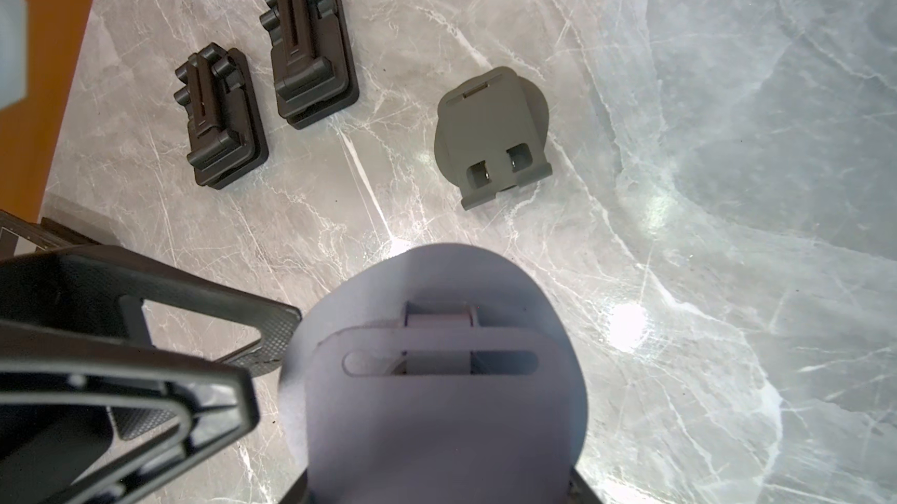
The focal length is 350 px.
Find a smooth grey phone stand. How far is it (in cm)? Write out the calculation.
Location: (492, 127)
Endpoints: (435, 158), (548, 111)
Size in the image = √((548 - 435)² + (158 - 111)²) = 122 px
Real size ≈ 8.7 cm
Depth = focal length · real size / size in the image = 350 · 8.7 / 122 = 25.0 cm
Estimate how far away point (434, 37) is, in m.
0.282
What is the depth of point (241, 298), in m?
0.127
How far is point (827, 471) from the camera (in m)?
0.188
